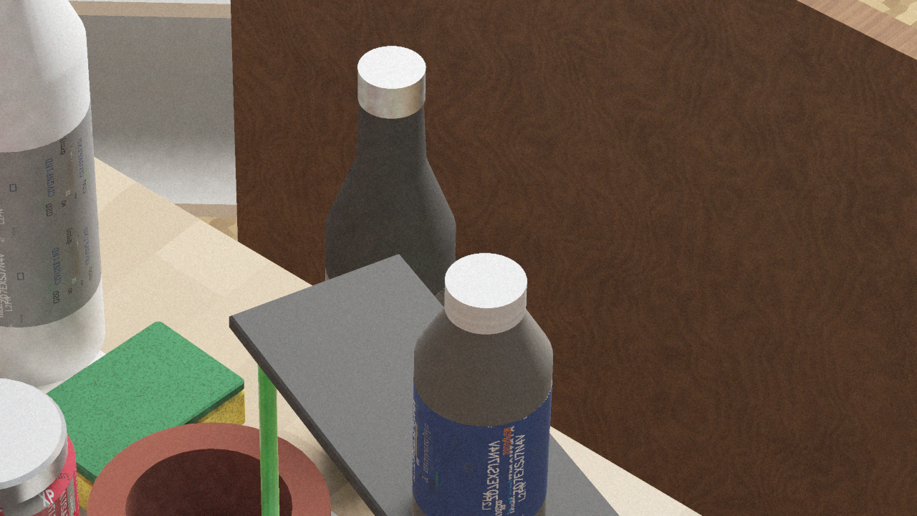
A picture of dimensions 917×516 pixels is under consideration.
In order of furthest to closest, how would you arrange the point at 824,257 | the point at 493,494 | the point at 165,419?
1. the point at 824,257
2. the point at 165,419
3. the point at 493,494

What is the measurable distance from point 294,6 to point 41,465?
22.37 inches

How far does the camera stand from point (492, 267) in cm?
131.0

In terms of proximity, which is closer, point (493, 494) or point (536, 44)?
point (493, 494)

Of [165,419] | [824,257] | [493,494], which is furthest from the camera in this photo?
[824,257]

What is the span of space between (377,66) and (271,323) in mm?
162

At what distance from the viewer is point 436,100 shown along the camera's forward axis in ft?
6.47

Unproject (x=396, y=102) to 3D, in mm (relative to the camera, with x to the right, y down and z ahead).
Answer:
(-27, -68, 1568)

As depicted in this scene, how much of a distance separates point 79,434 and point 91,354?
0.09 metres

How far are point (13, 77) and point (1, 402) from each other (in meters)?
0.17

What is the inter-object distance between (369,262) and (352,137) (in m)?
0.43

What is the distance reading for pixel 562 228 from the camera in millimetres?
1957

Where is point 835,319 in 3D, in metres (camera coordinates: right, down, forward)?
(0.195, 0.032, 1.846)

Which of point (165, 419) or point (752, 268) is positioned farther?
point (752, 268)

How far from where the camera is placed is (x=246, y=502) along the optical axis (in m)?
1.67

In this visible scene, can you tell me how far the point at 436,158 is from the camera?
6.563 feet

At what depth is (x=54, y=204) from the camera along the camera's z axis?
1.68 meters

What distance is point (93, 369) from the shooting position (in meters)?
1.72

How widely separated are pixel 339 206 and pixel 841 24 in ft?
0.92

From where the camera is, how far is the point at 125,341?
1.73 m

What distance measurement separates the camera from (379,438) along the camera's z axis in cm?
141.5

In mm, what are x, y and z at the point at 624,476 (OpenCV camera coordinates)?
(79, 105, 1712)
